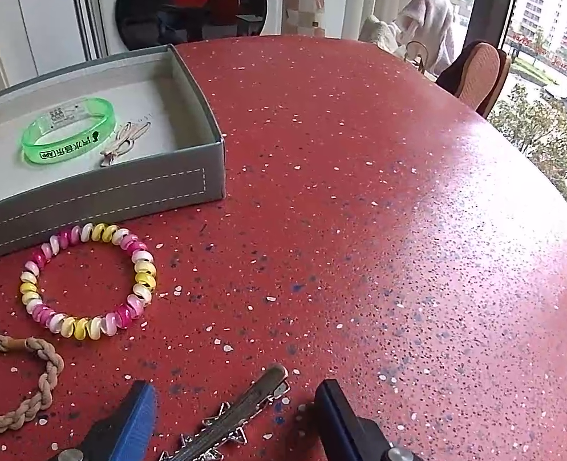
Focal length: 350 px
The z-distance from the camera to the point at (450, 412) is 12.1 centimetres.
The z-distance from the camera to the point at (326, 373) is 12.8 centimetres.
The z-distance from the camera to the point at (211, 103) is 27.9 centimetres.
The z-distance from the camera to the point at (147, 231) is 17.1 centimetres.
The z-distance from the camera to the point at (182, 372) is 12.1 centimetres.
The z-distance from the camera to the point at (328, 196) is 20.4 centimetres.
